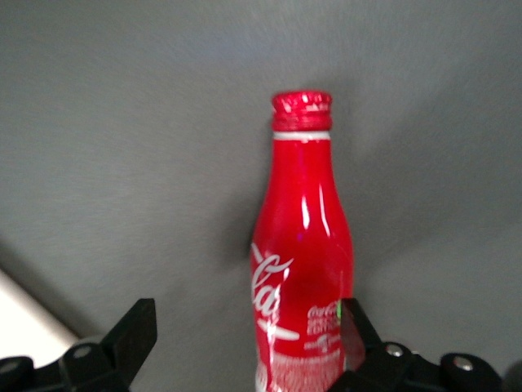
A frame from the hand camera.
Checking point [437, 169] against the bottle seen at [304, 245], the farther from the camera turns out to be point [437, 169].
The bottle seen at [304, 245] and point [304, 114] sit about 2.2 in from each other.
Looking at point [382, 95] and point [304, 114], the one further back is point [382, 95].
